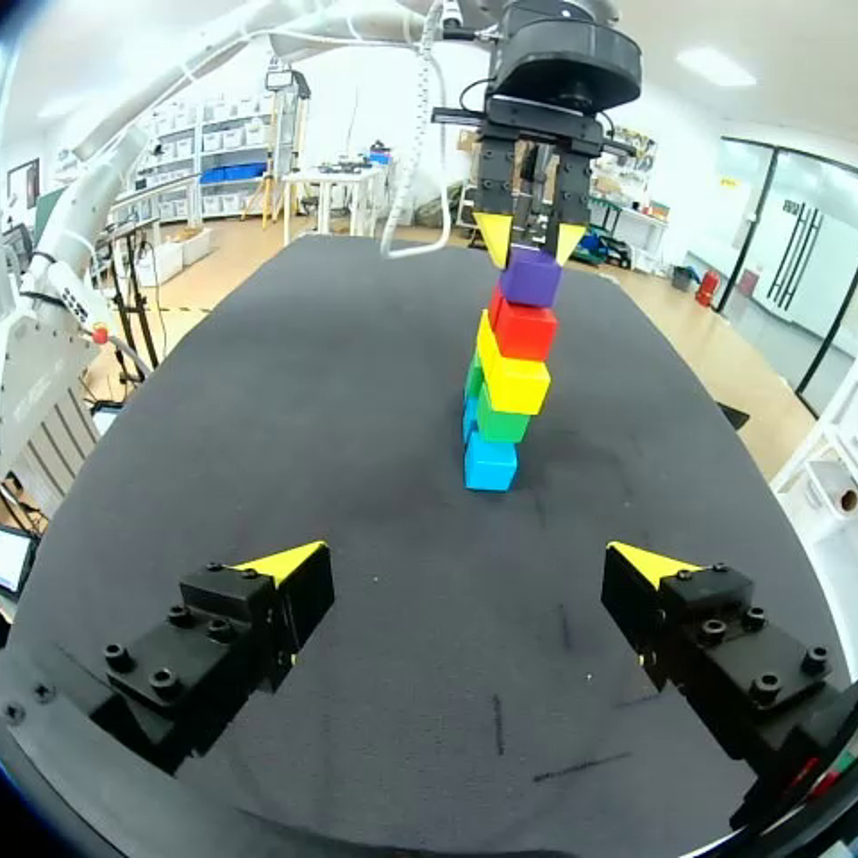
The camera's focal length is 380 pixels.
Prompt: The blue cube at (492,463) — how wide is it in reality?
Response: 3.5 centimetres

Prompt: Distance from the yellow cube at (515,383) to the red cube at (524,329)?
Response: 3.4 centimetres

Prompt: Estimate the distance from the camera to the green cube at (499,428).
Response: 25.4 centimetres

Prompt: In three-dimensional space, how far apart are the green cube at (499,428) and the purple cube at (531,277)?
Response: 10.1 centimetres

